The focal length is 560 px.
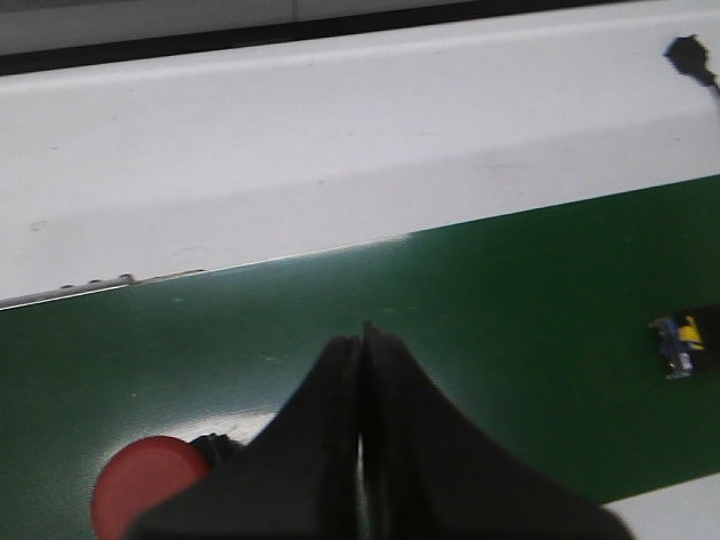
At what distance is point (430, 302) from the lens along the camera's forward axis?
28.5cm

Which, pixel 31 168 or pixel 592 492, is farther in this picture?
pixel 31 168

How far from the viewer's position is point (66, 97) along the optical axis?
384 millimetres

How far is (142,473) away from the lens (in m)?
0.195

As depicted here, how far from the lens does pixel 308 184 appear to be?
37.4cm

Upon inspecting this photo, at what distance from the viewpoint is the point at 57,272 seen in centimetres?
34.4

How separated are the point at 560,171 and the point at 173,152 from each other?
26.4cm

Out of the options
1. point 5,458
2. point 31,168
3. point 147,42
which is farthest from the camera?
point 147,42

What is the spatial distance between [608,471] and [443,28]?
32.1cm

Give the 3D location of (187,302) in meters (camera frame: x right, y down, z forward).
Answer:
(-0.085, 0.016, 0.277)

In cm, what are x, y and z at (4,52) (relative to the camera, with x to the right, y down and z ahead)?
(-24.4, -15.0, 38.1)

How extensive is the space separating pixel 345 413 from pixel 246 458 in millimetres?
19

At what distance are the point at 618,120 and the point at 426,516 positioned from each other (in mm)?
406

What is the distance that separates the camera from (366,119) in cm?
39.2

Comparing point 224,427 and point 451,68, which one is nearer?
point 224,427

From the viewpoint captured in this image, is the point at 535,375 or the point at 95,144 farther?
the point at 95,144

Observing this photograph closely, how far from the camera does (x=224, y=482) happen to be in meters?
0.067

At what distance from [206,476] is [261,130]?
0.342 m

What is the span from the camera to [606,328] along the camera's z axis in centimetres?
28.6

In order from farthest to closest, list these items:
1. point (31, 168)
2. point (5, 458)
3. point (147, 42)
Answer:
point (147, 42), point (31, 168), point (5, 458)

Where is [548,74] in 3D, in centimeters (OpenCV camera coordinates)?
(14.0, -14.5, 41.2)

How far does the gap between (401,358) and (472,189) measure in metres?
0.288

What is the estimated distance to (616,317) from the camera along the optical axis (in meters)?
0.288
